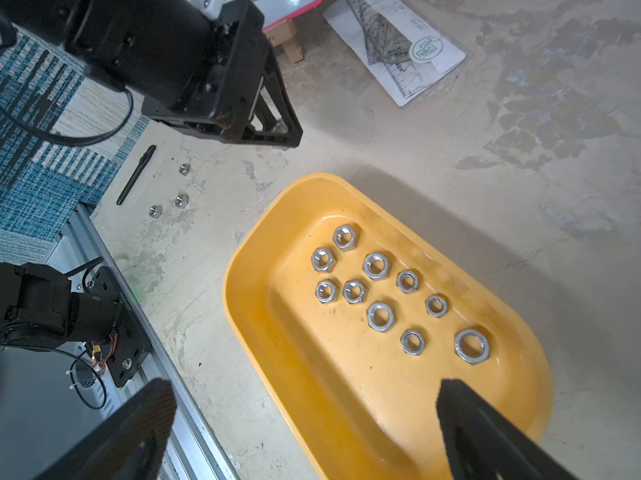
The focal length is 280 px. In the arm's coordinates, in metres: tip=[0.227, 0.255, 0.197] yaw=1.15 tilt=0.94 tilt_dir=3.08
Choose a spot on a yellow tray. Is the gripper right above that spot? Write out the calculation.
Yellow tray: at (353, 392)
Where the gripper would land: (397, 377)
Gap right in the picture ~ -0.042 m
Gap up in the picture ~ -0.012 m
Picture right, in the arm's axes = (cos(yaw), sin(yaw)) = (cos(1.15), sin(1.15)) = (0.408, 0.913)
Picture up, in the arm's axes = (-sin(yaw), cos(yaw)) = (-0.913, 0.408)
Move = gap right * picture right + gap up * picture up = -0.042 * (0.408, 0.913) + (-0.012) * (-0.913, 0.408) = (-0.006, -0.043) m
New position = tip + move = (0.227, 0.255) + (-0.006, -0.043) = (0.221, 0.212) m
Length of the move = sqrt((-0.006)**2 + (-0.043)**2) = 0.043 m
Lined up (within 0.02 m)? 0.043 >= 0.02, so no
